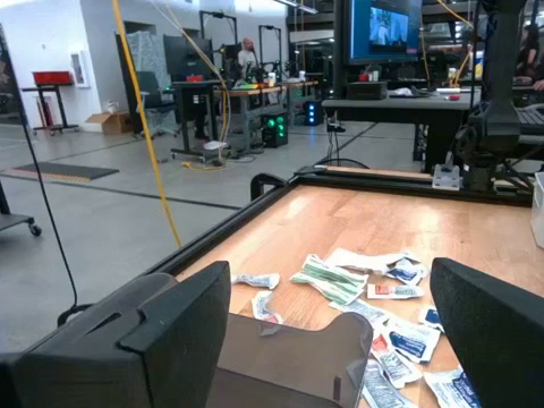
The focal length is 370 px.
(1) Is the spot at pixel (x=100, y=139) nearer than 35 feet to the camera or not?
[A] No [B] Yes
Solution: B
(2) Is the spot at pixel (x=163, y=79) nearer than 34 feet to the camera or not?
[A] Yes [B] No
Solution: A
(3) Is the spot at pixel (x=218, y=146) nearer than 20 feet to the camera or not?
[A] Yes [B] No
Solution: A
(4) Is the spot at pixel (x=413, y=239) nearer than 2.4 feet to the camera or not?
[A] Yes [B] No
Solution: A
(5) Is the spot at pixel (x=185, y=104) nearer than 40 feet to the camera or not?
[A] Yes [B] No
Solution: A
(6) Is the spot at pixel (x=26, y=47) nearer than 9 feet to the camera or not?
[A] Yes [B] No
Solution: B
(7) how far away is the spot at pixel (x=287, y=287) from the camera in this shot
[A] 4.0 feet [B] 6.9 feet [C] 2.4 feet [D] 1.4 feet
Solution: D
